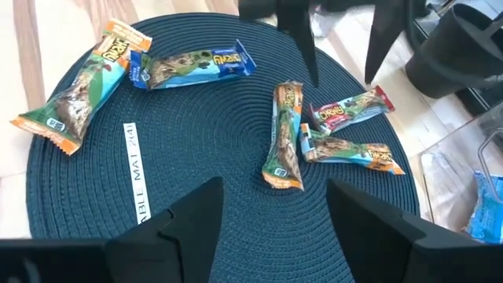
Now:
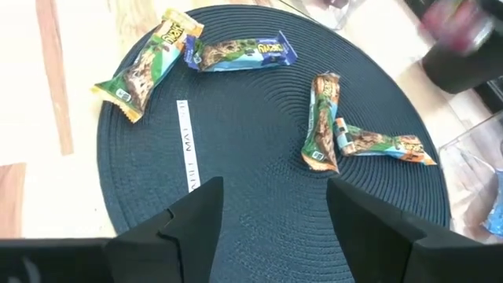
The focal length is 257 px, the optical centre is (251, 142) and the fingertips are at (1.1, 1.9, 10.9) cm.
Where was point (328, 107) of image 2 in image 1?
[290, 118]
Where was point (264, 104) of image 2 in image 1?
[222, 119]
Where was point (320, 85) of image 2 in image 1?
[281, 95]
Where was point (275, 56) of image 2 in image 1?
[233, 67]
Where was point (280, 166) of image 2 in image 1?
[241, 186]
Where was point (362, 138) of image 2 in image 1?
[326, 144]
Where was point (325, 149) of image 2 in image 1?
[288, 165]
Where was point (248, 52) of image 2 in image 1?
[203, 64]
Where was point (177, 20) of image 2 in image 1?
[121, 34]
